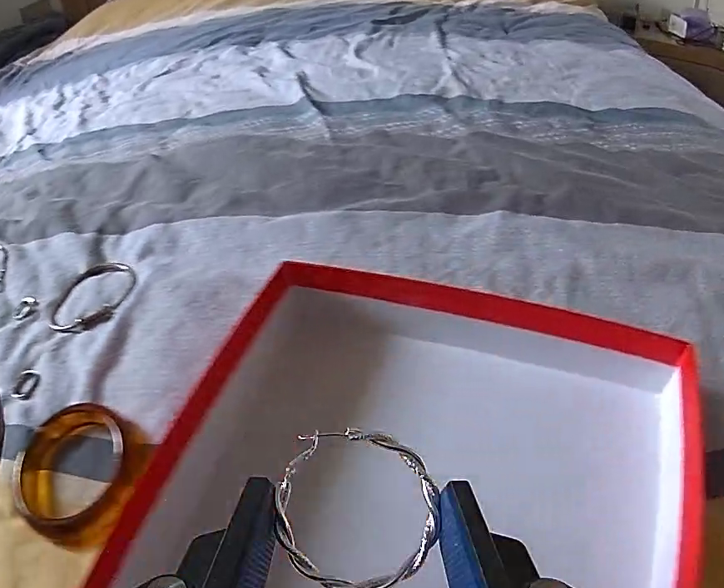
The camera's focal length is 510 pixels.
Prompt: How far off is the spot at pixel (218, 30) from whoever took this picture?
1) 1.460 m
2) 3.515 m
3) 0.941 m
4) 2.265 m
Response: 3)

Prompt: Depth reading at the spot at pixel (423, 308)?
1) 0.169 m
2) 0.245 m
Response: 2)

Prompt: From where this photo was taken, how far away is the spot at pixel (710, 49)?
1) 0.764 m
2) 0.484 m
3) 1.205 m
4) 1.902 m
Response: 3)

